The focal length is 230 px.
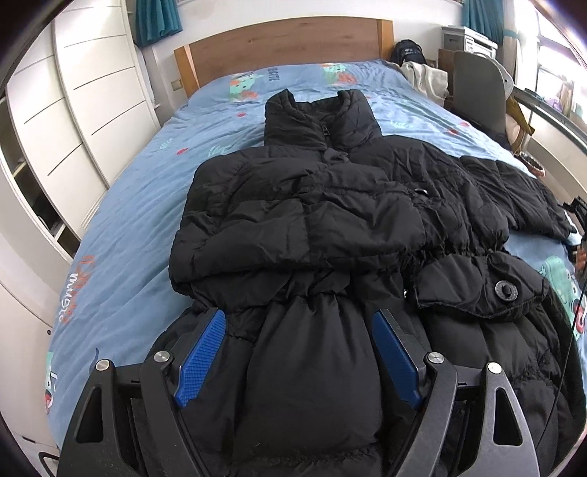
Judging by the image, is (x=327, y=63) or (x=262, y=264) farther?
(x=327, y=63)

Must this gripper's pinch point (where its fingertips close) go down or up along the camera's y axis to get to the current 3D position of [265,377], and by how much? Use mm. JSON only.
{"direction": "down", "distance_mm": 69}

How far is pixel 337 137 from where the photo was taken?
425 mm

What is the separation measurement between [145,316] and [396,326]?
0.331 m

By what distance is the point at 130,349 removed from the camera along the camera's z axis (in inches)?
9.43

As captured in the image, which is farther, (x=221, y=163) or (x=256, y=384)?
(x=221, y=163)

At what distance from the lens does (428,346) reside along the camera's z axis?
0.161 metres

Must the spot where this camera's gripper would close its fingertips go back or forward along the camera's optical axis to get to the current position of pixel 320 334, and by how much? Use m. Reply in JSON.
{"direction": "forward", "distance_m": 0.052}

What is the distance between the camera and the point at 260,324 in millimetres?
214

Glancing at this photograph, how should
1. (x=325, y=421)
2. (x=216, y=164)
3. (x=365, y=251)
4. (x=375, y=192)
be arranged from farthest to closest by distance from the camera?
(x=216, y=164) > (x=375, y=192) > (x=365, y=251) > (x=325, y=421)

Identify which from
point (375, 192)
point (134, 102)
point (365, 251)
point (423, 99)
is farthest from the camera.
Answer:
point (134, 102)

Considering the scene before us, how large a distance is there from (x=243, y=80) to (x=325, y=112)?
889 mm

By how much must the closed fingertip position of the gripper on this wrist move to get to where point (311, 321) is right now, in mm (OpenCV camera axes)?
(13, 30, 64)

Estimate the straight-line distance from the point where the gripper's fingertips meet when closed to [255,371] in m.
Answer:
0.086

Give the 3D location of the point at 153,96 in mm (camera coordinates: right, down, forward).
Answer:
(-1178, -1253, 1243)

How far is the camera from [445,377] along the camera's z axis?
5.6 centimetres

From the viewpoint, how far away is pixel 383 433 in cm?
12.5

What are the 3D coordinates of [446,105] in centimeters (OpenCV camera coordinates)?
(101.7, -98.5, 105.6)

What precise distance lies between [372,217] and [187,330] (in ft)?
0.742

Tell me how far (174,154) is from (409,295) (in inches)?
31.09

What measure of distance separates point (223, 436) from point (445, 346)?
0.207 meters

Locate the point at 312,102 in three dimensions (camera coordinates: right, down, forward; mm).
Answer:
(48, -467, 608)

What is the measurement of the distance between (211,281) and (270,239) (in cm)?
8.2

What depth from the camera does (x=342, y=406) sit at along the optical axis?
138 millimetres

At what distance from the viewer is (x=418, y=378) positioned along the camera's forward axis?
0.061m

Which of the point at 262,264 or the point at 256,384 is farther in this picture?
the point at 262,264

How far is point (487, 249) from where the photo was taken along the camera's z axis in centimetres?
22.2
